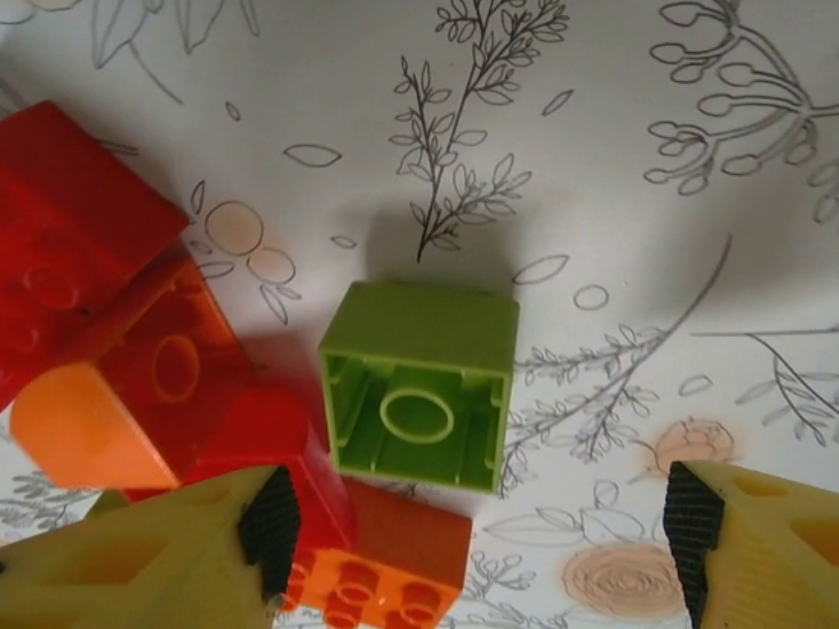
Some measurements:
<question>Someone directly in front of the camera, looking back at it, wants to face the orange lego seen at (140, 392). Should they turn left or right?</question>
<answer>right</answer>
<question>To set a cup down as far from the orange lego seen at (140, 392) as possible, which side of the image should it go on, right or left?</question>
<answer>right</answer>
